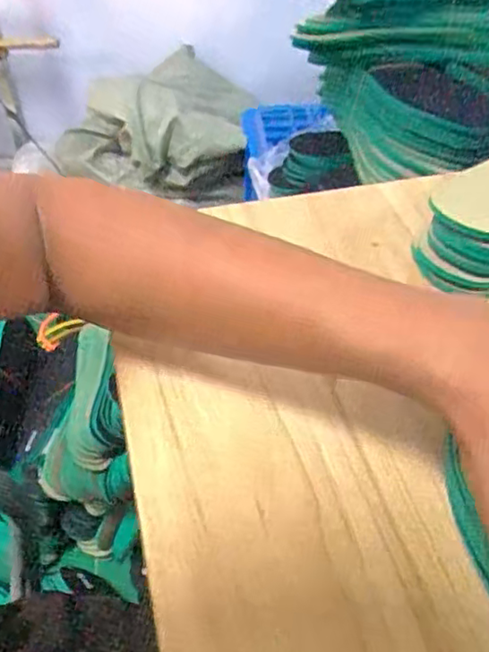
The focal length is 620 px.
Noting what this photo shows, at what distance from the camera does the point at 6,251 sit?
28.0 cm

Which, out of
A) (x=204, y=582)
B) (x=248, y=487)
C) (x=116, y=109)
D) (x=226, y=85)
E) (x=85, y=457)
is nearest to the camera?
(x=204, y=582)

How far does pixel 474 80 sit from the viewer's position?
80.7 cm

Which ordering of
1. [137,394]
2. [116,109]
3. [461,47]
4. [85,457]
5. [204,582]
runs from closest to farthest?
[204,582]
[137,394]
[461,47]
[85,457]
[116,109]

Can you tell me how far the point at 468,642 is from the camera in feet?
0.811

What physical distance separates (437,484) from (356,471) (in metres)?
0.039

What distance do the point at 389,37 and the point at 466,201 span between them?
39.3cm

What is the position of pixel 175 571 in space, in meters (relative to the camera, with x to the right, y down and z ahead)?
(-0.031, 0.110, 0.272)

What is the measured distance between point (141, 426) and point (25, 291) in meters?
0.089

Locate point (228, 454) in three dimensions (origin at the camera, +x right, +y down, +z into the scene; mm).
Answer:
(-8, 66, 316)

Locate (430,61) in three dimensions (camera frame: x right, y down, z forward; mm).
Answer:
(230, -327, 793)

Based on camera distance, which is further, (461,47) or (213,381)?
(461,47)

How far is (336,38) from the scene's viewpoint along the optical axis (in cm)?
74.4

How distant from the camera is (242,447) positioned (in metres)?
0.320

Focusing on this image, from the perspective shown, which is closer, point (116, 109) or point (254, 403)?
point (254, 403)

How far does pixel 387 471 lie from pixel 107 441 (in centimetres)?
60.2

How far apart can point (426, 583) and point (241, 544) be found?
0.275 feet

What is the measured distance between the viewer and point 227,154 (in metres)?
1.199

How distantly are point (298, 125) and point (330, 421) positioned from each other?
0.776 meters

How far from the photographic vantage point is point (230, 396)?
0.344m

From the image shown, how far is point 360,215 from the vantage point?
0.499 m

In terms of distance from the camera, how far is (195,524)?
0.945 ft

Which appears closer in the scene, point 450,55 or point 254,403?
point 254,403
